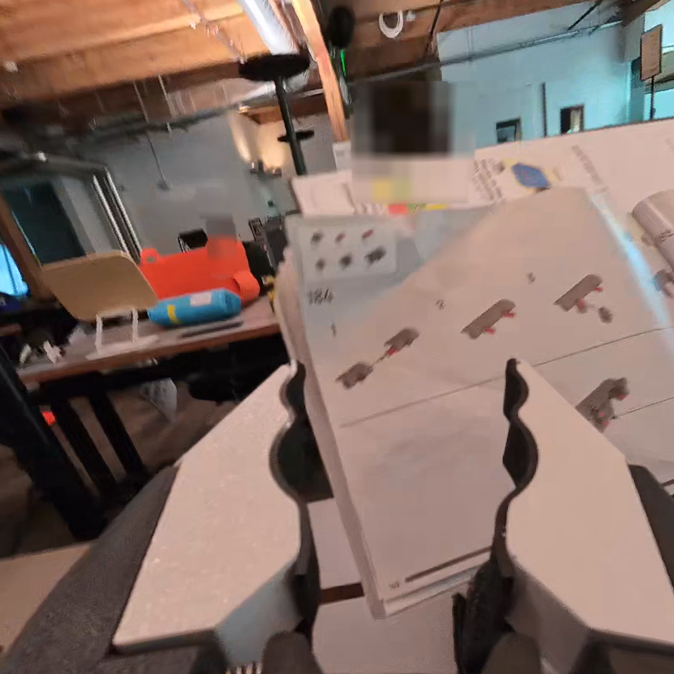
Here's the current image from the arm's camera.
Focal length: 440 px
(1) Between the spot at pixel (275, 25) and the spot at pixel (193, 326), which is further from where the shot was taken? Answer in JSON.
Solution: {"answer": "spot at pixel (275, 25)"}
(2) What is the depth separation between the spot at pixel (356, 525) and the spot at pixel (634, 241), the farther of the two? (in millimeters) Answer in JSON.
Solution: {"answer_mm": 73}
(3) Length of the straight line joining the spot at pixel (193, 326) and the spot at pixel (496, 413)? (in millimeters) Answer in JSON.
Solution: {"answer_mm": 1919}
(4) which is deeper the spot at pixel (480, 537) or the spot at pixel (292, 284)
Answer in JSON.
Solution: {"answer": "spot at pixel (292, 284)"}
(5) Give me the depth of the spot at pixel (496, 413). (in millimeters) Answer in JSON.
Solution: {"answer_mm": 216}
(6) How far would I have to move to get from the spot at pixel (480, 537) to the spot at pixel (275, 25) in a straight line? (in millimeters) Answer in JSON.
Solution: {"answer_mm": 5240}
